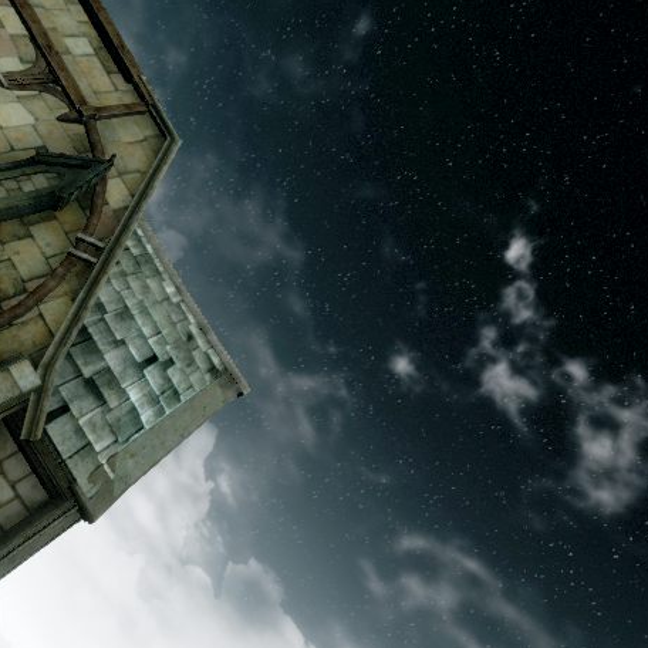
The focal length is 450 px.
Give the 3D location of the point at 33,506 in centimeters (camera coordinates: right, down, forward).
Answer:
(-527, 314, 790)

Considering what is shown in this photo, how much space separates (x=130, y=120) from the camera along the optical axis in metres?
10.7

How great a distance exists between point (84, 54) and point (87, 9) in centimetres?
146

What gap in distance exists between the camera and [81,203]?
31.0 feet

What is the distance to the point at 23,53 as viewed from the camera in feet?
30.9

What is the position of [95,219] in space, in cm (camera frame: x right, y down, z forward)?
(-519, -228, 942)

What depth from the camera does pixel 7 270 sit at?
8.24 metres

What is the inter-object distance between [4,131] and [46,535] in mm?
7856

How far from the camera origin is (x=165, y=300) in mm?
12027

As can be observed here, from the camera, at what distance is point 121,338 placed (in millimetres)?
10371

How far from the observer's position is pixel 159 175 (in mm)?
10618

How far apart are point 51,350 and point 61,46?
741 centimetres

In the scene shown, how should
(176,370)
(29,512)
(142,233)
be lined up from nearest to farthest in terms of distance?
(29,512) < (176,370) < (142,233)

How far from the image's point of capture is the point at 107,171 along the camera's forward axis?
31.6 feet

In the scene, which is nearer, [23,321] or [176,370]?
[23,321]

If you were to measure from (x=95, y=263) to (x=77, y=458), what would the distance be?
3888 millimetres

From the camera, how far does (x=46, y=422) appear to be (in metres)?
8.07

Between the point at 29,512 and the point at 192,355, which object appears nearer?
the point at 29,512

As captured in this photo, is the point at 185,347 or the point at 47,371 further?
the point at 185,347

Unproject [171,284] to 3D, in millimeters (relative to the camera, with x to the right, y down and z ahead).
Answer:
(-4629, -1134, 12447)

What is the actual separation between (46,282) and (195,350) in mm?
4404

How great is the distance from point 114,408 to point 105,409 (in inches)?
8.1

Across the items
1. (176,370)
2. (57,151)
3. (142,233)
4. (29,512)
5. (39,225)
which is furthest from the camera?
(142,233)
